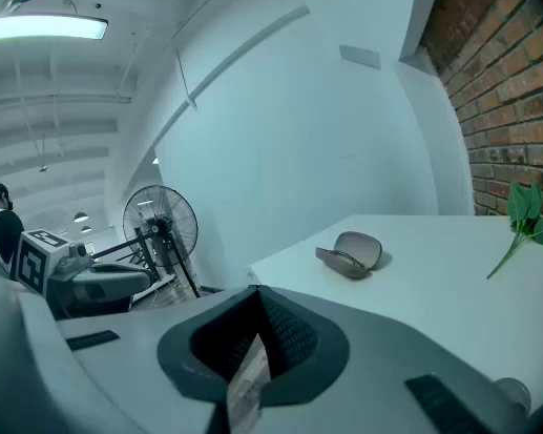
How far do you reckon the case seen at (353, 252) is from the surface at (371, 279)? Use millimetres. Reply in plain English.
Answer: Roughly 96 mm.
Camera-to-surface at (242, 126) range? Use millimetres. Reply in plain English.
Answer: 1057 mm, roughly.
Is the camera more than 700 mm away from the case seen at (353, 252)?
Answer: No.
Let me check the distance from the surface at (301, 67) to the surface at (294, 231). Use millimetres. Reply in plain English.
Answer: It's about 1080 mm.
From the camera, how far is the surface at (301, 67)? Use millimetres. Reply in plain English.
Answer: About 746 mm.
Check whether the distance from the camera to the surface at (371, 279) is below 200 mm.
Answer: No.
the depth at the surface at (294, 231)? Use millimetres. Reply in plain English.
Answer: It's roughly 1100 mm from the lens.
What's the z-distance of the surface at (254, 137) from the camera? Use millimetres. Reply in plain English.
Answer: Maybe 1036 mm.
